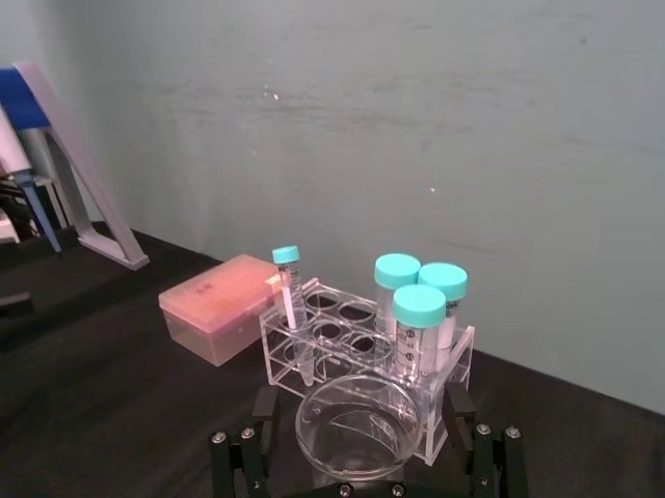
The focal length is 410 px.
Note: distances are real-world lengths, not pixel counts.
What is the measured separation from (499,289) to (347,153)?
1.169 feet

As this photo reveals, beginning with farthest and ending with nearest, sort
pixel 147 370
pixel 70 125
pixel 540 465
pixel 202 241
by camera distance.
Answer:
pixel 202 241, pixel 70 125, pixel 147 370, pixel 540 465

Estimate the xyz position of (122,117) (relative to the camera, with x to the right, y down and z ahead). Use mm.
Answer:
(-587, -371, 1137)

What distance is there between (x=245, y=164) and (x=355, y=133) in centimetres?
30.7

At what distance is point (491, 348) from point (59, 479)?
0.656m

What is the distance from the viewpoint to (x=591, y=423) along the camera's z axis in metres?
0.318

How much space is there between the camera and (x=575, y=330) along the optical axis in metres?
0.634

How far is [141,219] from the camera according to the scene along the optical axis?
1306 mm

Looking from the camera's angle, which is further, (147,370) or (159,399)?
(147,370)

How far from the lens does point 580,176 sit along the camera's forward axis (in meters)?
0.547

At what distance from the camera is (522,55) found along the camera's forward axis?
0.530 metres

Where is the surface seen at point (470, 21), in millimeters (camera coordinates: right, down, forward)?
(187, -310, 549)

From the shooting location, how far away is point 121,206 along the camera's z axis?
1.352 m

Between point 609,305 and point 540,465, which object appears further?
point 609,305

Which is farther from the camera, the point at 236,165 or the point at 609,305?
the point at 236,165

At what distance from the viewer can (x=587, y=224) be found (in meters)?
0.564

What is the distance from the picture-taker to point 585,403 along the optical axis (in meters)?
0.335

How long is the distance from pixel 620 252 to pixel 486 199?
19.2 centimetres

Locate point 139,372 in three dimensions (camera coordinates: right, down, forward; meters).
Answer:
(-0.188, 0.121, 0.397)

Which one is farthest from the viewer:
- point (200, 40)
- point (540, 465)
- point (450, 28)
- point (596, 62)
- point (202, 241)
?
point (202, 241)

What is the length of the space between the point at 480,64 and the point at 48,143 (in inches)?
23.67

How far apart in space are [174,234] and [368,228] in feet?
2.296

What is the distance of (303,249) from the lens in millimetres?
918
